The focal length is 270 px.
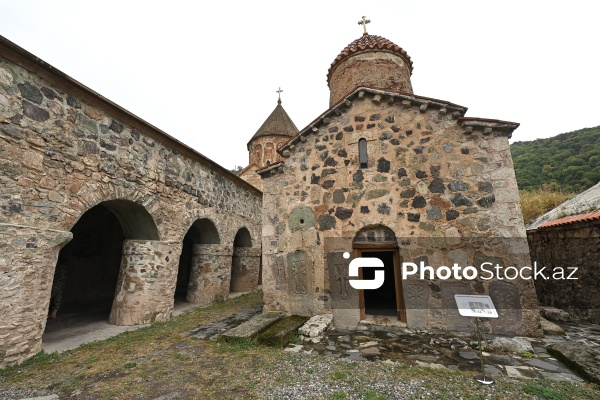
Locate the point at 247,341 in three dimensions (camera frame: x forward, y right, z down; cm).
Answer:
(471, -91, 245)

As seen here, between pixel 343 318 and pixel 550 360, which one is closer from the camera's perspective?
pixel 550 360

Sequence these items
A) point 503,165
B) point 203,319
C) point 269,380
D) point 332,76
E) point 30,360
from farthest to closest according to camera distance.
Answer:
point 332,76
point 203,319
point 503,165
point 30,360
point 269,380

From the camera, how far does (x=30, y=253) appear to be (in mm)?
3982

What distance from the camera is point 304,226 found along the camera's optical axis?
21.8ft

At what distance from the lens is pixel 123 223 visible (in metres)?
6.33

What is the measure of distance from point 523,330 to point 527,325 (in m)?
0.11

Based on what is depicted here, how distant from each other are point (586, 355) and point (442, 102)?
484cm

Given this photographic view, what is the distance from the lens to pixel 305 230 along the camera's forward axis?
6.62 m

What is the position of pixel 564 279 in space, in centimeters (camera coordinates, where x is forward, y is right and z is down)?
(686, 665, 200)

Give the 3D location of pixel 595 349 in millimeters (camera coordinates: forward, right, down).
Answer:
(4152, 4497, 2275)

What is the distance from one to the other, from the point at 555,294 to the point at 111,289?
45.5 ft

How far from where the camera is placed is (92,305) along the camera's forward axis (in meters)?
8.27

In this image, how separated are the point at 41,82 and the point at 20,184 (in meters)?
1.71

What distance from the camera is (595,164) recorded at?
22.5 metres

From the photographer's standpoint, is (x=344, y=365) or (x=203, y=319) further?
(x=203, y=319)

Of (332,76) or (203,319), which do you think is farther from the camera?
(332,76)

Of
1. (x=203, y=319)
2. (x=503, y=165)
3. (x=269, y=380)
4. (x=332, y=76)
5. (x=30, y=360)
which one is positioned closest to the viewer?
(x=269, y=380)

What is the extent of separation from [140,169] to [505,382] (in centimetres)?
710

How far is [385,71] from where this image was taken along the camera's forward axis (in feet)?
30.4

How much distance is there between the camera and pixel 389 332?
5.21m

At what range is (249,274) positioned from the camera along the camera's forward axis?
11359 mm

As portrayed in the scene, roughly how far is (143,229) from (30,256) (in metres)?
2.41
